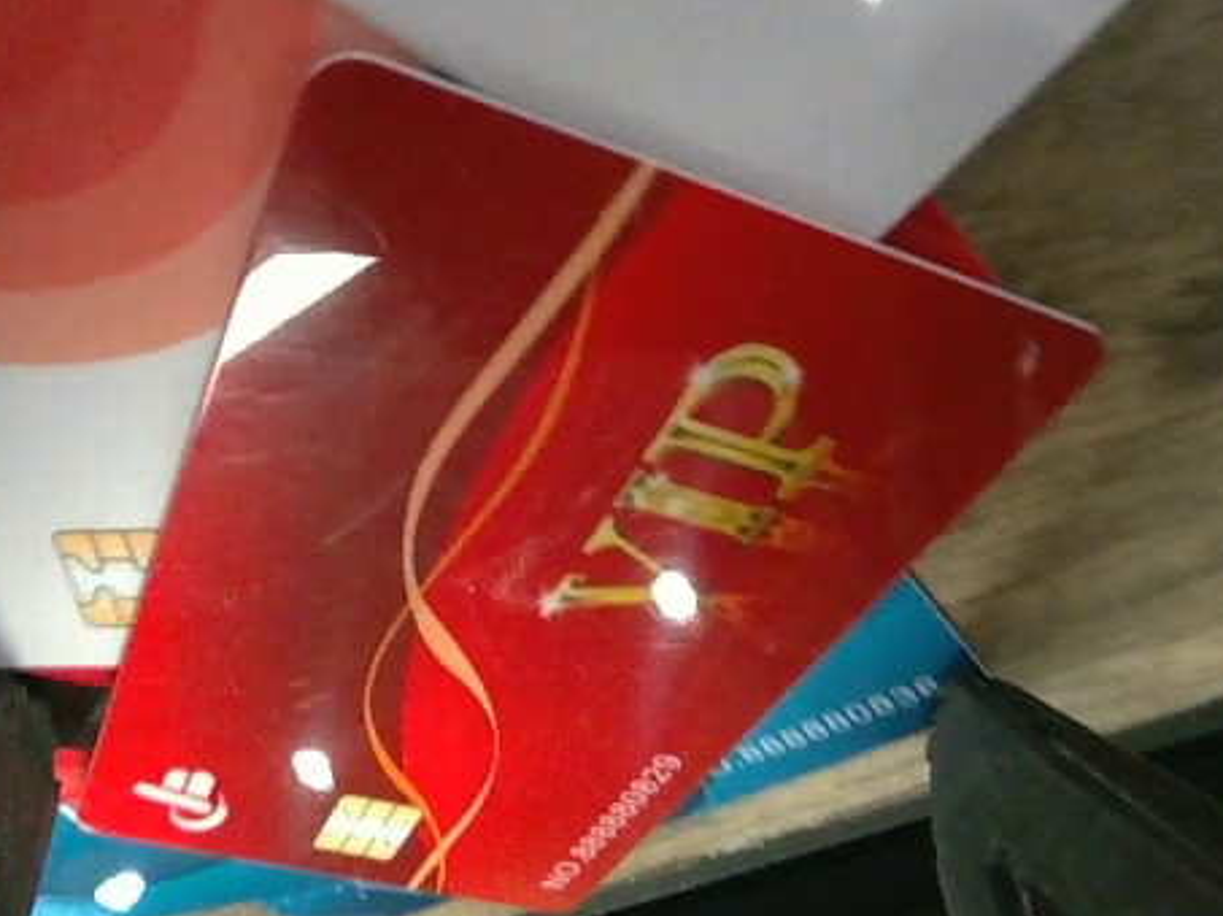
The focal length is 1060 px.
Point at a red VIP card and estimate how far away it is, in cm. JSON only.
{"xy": [576, 436], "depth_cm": 7.4}
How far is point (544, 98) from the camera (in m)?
0.060
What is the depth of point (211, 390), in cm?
7.2
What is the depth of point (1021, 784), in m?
0.077
